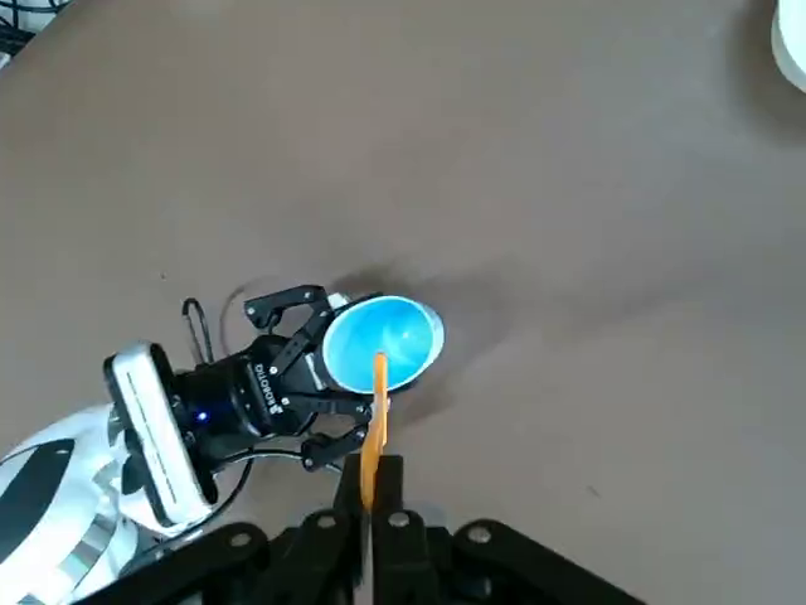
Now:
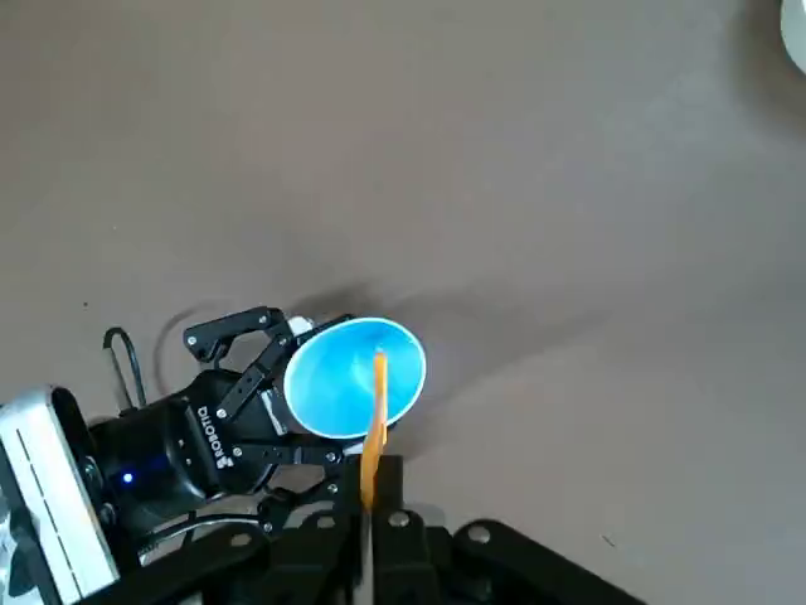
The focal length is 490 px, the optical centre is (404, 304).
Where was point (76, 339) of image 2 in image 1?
[157, 305]
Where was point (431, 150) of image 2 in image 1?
[452, 150]
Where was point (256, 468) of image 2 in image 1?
[300, 415]
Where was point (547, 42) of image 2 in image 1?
[557, 52]
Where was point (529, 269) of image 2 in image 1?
[535, 255]
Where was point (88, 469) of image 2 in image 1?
[176, 405]
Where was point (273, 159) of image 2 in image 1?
[318, 156]
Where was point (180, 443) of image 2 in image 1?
[241, 391]
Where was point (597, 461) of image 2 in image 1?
[588, 424]
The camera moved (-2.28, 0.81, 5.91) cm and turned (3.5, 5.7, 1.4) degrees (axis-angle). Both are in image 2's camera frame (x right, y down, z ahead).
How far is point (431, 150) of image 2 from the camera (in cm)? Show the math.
In image 1: (452, 150)
Lens distortion: small
Without the rotation = (452, 150) rotated by (-3.5, -5.7, -1.4) degrees = (399, 182)
Parallax in x = 399 − 431 = -32 px
Pixels from centre = 399 − 404 = -5 px
Depth = (focal length × move right − pixels from centre × move ahead) ÷ parallax = (490 × (-2.28) − (-5) × 5.91) ÷ (-32) = (-1117.2 − (-29.55)) ÷ (-32) = -1087.65 ÷ (-32) = 34.0 cm
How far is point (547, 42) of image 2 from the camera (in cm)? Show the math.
In image 1: (557, 52)
Lens distortion: small
Without the rotation = (557, 52) rotated by (-3.5, -5.7, -1.4) degrees = (496, 91)
Parallax in x = 496 − 547 = -51 px
Pixels from centre = 496 − 404 = 92 px
Depth = (focal length × move right − pixels from centre × move ahead) ÷ parallax = (490 × (-2.28) − 92 × 5.91) ÷ (-51) = (-1117.2 − 543.72) ÷ (-51) = -1660.92 ÷ (-51) = 32.6 cm
